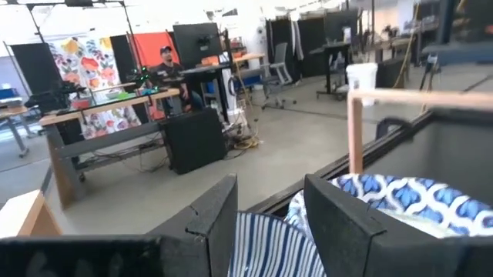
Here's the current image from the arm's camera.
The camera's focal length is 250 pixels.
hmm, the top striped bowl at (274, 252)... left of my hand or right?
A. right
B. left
A.

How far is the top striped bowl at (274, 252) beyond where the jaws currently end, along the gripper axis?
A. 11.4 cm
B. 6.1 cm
B.

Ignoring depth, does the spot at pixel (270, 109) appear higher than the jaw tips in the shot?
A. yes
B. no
A.

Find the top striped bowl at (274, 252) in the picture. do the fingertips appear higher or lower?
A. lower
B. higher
B.

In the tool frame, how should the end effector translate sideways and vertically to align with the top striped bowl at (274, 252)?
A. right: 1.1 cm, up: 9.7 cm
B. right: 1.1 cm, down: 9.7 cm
B.

